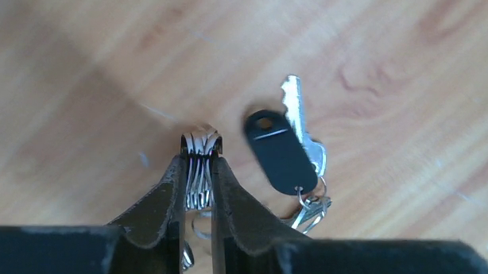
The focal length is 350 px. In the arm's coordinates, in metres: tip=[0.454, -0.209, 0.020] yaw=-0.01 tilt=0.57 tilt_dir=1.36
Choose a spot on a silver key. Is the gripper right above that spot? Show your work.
Silver key: at (315, 150)
Where the gripper would land: (198, 158)
Offset right in the picture: about 0.055 m
Offset up in the picture: about 0.002 m
Picture right, in the arm's axes = (cos(yaw), sin(yaw)) = (cos(-0.01), sin(-0.01)) = (1.000, -0.010)
Picture up, in the arm's axes = (-sin(yaw), cos(yaw)) = (0.010, 1.000)
Move = offset right * picture right + offset up * picture up = 0.055 * (1.000, -0.010) + 0.002 * (0.010, 1.000) = (0.055, 0.001) m
New position = tip + move = (0.454, -0.209) + (0.055, 0.001) = (0.509, -0.208) m
Distance to move = sqrt(0.055^2 + 0.001^2) = 0.055 m
Lined up (within 0.02 m)? 0.055 >= 0.02, so no
